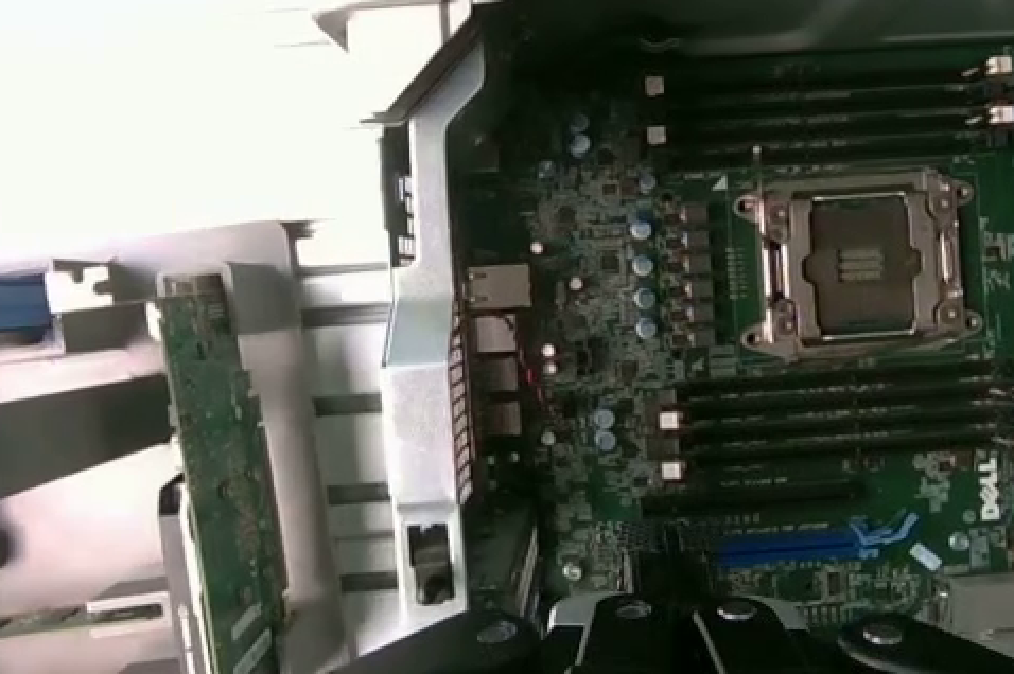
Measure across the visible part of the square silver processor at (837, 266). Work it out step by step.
True size ≈ 8.4 cm
Endpoints: (762, 271), (959, 258)
Size in pixels = √((959 − 762)² + (271 − 258)²) = 197 px
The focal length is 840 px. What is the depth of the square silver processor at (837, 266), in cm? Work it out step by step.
Depth = focal length × true size ÷ size in pixels = 840 × 8.4 ÷ 197 = 35.8 cm
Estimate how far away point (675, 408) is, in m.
0.34
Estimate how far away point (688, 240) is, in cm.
34.9
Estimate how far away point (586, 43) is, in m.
0.33
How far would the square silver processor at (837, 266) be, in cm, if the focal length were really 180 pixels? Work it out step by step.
Depth = focal length × true size ÷ size in pixels = 180 × 8.4 ÷ 197 = 7.7 cm
